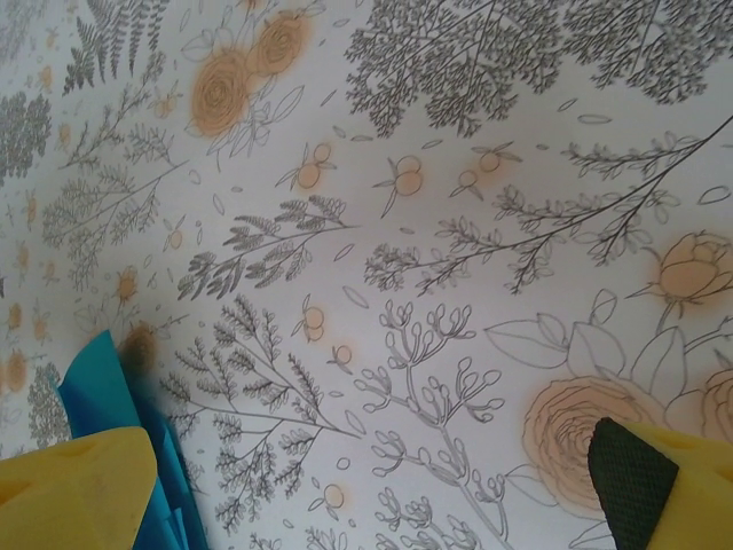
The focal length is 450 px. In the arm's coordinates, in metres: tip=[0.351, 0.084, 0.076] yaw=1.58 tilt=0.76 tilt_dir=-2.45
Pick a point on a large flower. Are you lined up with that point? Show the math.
Large flower: at (564, 415)
Spot straight below the gripper: (474, 401)
Offset right in the image ≈ 0.028 m
Offset up in the image ≈ -0.002 m
Image right, in the arm's axes = (cos(yaw), sin(yaw)) = (cos(1.58), sin(1.58)) = (-0.009, 1.000)
Image up, in the arm's axes = (-sin(yaw), cos(yaw)) = (-1.000, -0.009)
Move = offset right × image right + offset up × image up = 0.028 × (-0.009, 1.000) + (-0.002) × (-1.000, -0.009) = (0.002, 0.028) m
New position = tip + move = (0.351, 0.084) + (0.002, 0.028) = (0.353, 0.112) m
Distance to move = √(0.002² + 0.028²) = 0.028 m
Lined up (within 0.02 m)? 0.028 ≥ 0.02, so no
